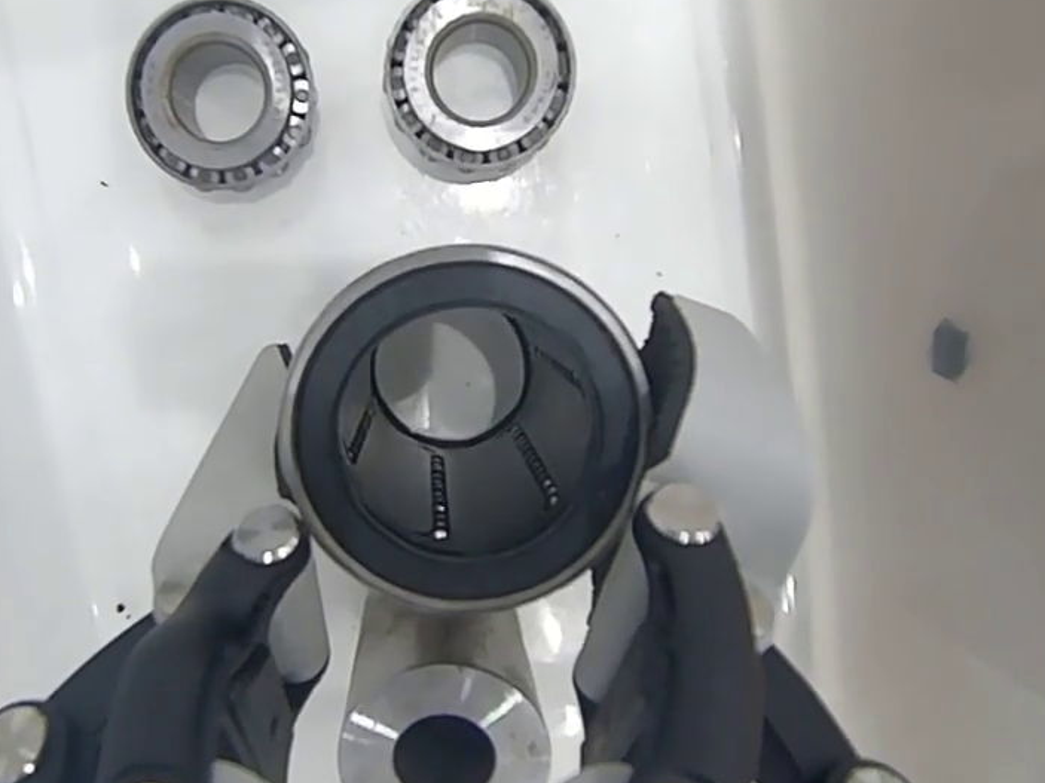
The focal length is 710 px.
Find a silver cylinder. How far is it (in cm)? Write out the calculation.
Pixel: (443, 742)
Edge pixels: (348, 706), (548, 730)
Apparent size = √((548 − 348)² + (730 − 706)²) = 201 px
Real size ≈ 3.5 cm
Distance from the camera = focal length × real size / apparent size = 710 × 3.5 / 201 = 12.4 cm
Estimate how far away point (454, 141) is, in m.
0.142
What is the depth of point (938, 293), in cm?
11.2
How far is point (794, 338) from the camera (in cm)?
15.9
